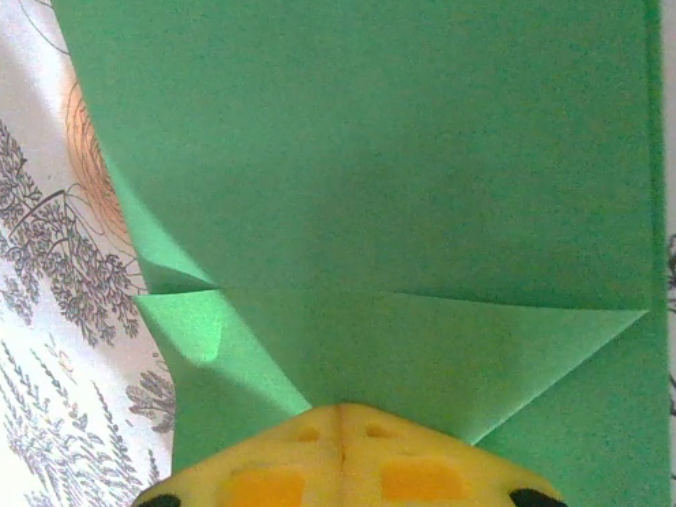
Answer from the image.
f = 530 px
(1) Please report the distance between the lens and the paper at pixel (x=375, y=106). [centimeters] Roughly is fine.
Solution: 7 cm
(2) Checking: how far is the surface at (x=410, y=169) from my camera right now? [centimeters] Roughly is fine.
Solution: 7 cm
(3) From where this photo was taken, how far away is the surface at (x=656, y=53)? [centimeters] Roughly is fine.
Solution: 5 cm
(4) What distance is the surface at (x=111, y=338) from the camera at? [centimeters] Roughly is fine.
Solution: 14 cm
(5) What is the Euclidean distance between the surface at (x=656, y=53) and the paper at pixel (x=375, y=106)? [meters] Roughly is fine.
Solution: 0.03 m
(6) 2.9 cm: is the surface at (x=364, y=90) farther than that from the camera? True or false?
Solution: True
